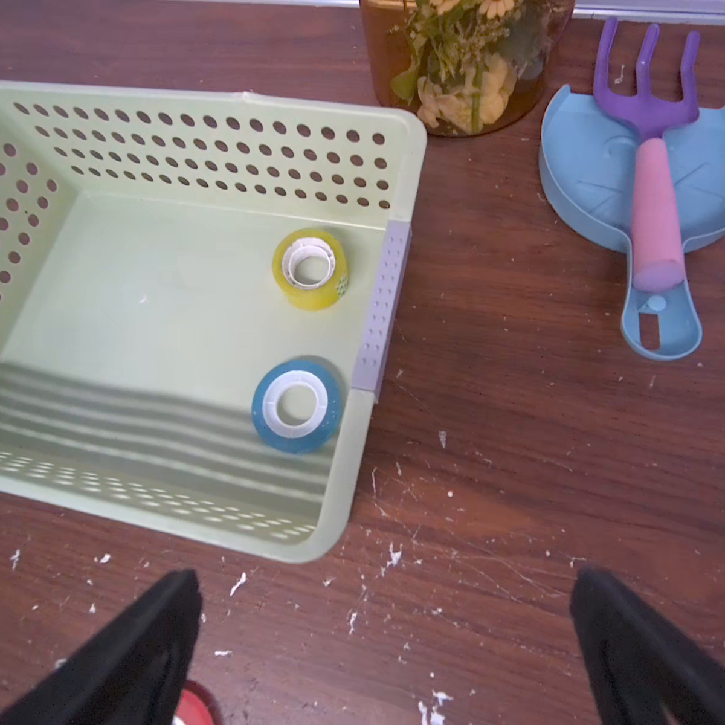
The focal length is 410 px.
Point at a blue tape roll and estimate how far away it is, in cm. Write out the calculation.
Location: (292, 439)
Endpoints: (282, 450), (312, 361)
Apparent size = √((312 − 282)² + (450 − 361)²) = 94 px
Actual size ≈ 5.6 cm
Distance from the camera = focal length × actual size / apparent size = 410 × 5.6 / 94 = 24.4 cm
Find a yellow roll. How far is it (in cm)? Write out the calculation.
Location: (309, 245)
Endpoints: (276, 282), (344, 257)
Apparent size = √((344 − 276)² + (282 − 257)²) = 72 px
Actual size ≈ 4.8 cm
Distance from the camera = focal length × actual size / apparent size = 410 × 4.8 / 72 = 27.3 cm
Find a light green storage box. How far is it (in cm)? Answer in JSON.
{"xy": [66, 383], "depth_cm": 28.6}
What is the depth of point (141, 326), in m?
0.296
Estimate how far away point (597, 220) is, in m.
0.254
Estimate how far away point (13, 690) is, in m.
0.227
